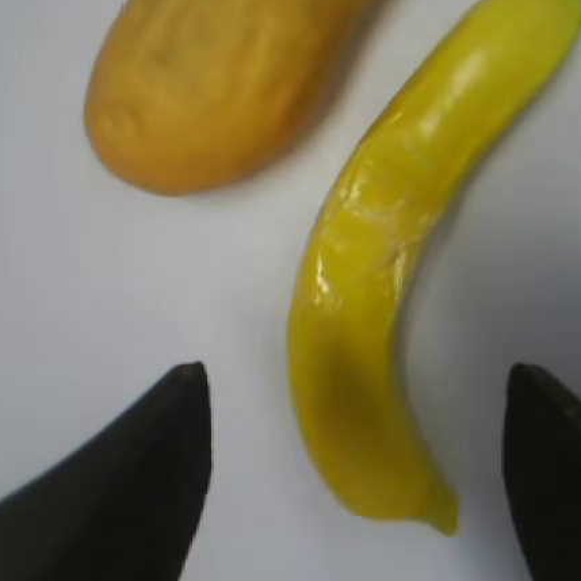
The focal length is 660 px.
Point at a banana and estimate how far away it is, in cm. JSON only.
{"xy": [381, 256], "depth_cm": 18.0}
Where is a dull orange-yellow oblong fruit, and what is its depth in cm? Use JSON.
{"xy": [232, 53], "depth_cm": 16.1}
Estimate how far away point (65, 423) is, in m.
0.22
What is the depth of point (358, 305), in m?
0.18
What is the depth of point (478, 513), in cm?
20.5
